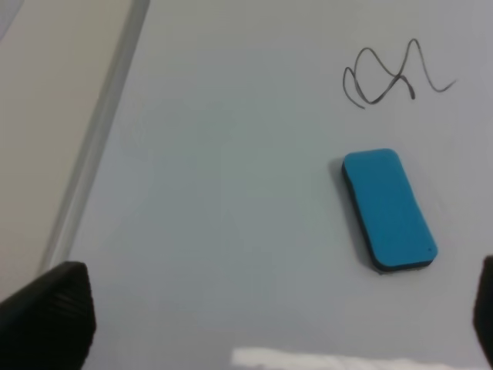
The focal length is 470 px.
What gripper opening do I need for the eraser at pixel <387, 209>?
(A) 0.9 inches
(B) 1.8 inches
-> B
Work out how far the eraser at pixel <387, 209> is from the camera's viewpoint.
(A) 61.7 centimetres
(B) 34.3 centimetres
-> B
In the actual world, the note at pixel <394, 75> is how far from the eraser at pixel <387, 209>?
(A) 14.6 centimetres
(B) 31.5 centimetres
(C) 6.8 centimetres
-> A
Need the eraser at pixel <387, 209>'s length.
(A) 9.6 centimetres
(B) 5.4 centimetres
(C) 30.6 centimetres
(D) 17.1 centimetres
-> A
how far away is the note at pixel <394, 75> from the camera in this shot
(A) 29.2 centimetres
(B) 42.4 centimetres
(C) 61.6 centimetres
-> B
